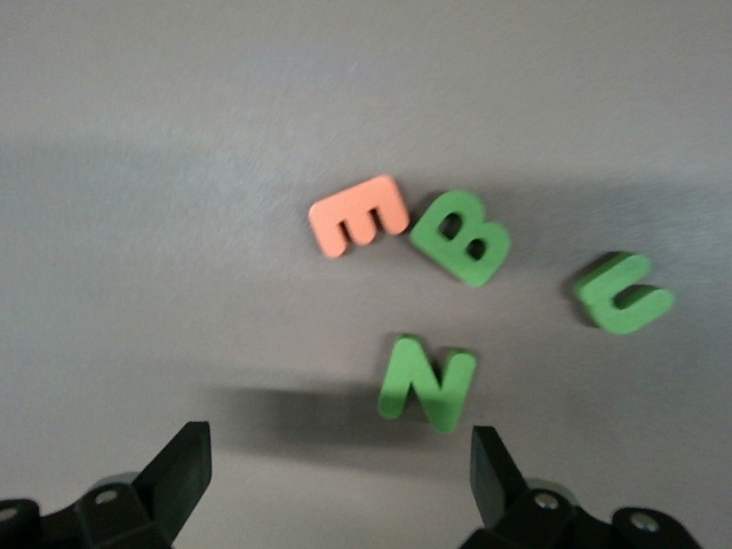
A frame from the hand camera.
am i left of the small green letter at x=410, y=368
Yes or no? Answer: Yes.
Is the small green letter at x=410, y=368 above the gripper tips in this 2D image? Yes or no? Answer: Yes.
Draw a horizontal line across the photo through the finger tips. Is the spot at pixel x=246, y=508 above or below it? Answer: Below.
